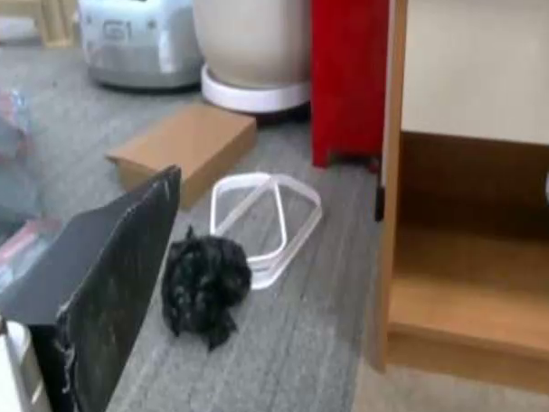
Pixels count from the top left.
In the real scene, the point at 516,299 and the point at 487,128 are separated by 23.6 centimetres, point to point.
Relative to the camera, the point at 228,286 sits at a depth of 67.2 centimetres.
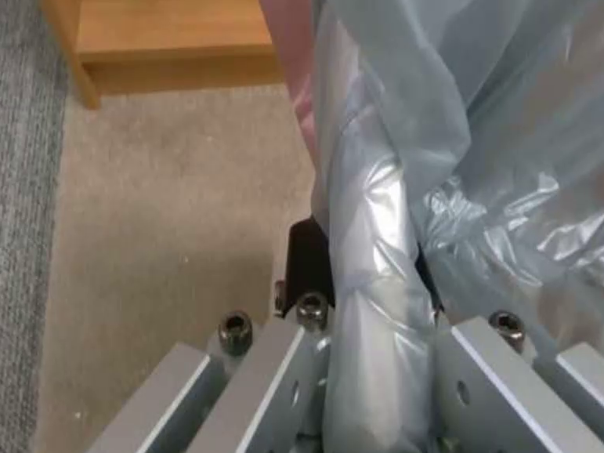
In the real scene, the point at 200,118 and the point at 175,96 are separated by 4.0 centimetres, point to point.
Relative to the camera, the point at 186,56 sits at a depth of 42.7 centimetres.
